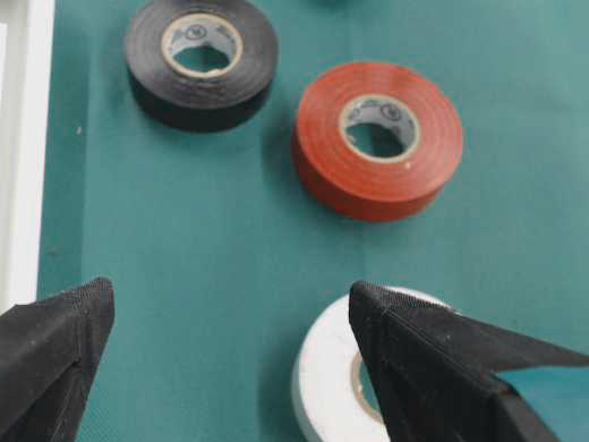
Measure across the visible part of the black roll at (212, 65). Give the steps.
True size ≈ 6.7 cm
Endpoints: (128, 65), (275, 65)
Size in pixels = 275 − 128 = 147 px
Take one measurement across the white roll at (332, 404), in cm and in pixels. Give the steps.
True size ≈ 2.5 cm
Endpoints: (297, 416), (362, 396)
Size in pixels = √((362 − 297)² + (416 − 396)²) = 68 px
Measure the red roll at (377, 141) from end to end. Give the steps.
True size ≈ 7.3 cm
Endpoints: (296, 129), (461, 155)
Size in pixels = √((461 − 296)² + (155 − 129)²) = 167 px
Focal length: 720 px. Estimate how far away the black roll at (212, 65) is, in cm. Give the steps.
Distance from the camera = focal length × true size ÷ size in pixels = 720 × 6.7 ÷ 147 = 32.8 cm
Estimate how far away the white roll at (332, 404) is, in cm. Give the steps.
Distance from the camera = focal length × true size ÷ size in pixels = 720 × 2.5 ÷ 68 = 26.5 cm
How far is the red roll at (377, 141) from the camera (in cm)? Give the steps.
Distance from the camera = focal length × true size ÷ size in pixels = 720 × 7.3 ÷ 167 = 31.5 cm
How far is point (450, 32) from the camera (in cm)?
37.3
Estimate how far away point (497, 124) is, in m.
0.351
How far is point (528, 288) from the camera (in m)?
0.314
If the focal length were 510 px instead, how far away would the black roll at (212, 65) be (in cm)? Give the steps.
Distance from the camera = focal length × true size ÷ size in pixels = 510 × 6.7 ÷ 147 = 23.2 cm
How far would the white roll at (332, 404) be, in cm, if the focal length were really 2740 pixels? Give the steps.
Distance from the camera = focal length × true size ÷ size in pixels = 2740 × 2.5 ÷ 68 = 100.7 cm
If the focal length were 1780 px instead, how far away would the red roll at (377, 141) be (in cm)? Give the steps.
Distance from the camera = focal length × true size ÷ size in pixels = 1780 × 7.3 ÷ 167 = 77.8 cm
